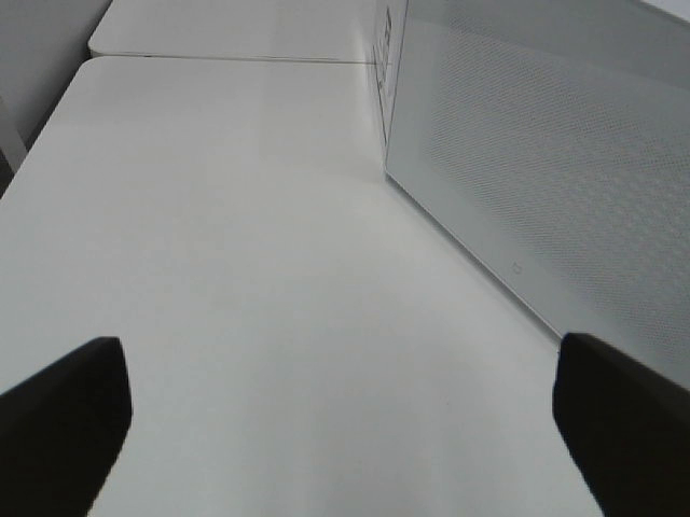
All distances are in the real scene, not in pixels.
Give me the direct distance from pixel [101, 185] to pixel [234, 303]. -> About 0.199 m
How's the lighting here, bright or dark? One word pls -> Bright
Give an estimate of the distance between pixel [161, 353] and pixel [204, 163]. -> About 0.219 m
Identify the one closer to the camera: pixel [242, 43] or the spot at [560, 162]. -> The spot at [560, 162]
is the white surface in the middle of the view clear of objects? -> Yes, there's nothing sitting on the white surface between the gripper fingers.
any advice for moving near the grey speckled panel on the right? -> Keep the right finger clear of the panel and move slowly so you don't bump or scrape it.
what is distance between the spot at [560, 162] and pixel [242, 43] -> About 0.500 m
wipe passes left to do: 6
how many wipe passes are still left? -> 6 wipe passes
